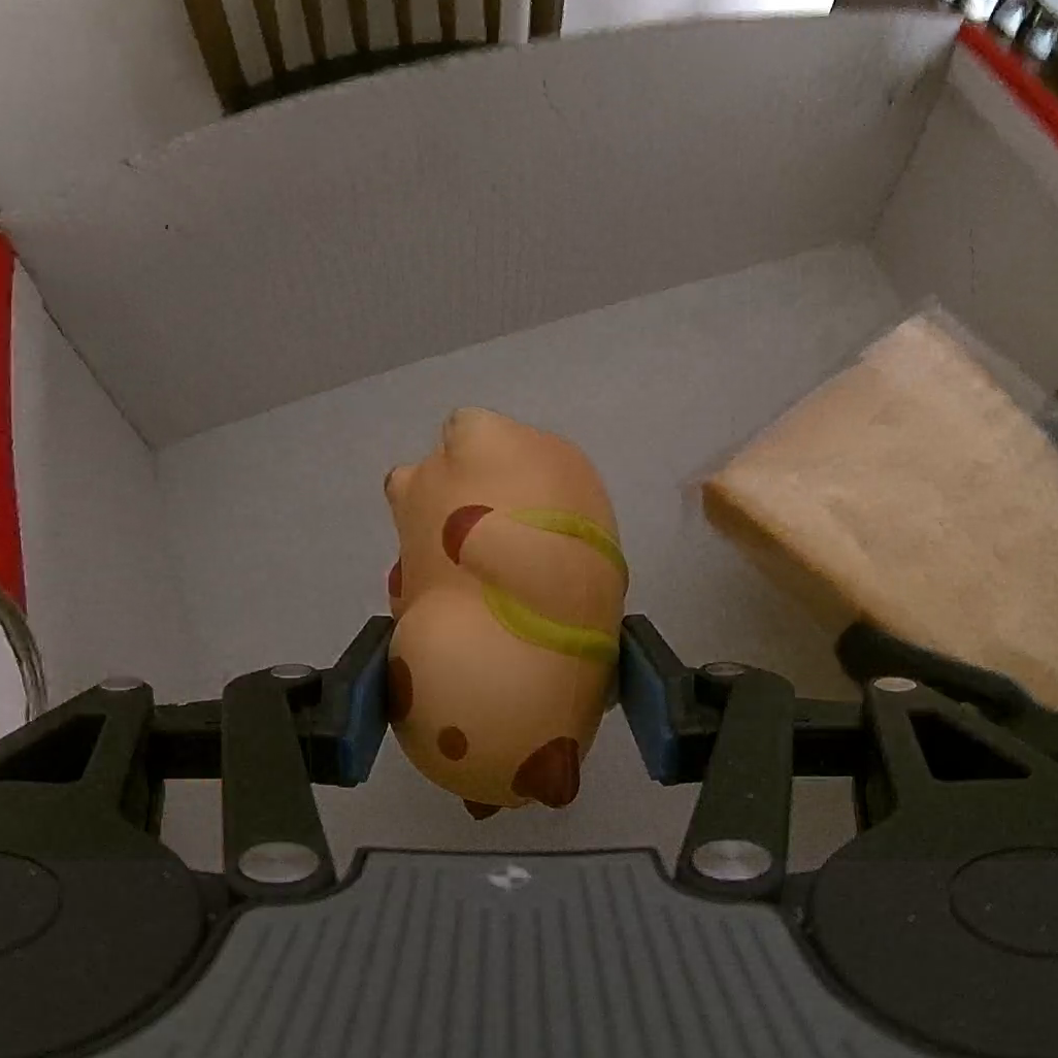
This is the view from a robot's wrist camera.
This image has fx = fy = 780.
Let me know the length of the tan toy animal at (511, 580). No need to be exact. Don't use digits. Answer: seven centimetres
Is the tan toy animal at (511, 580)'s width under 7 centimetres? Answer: yes
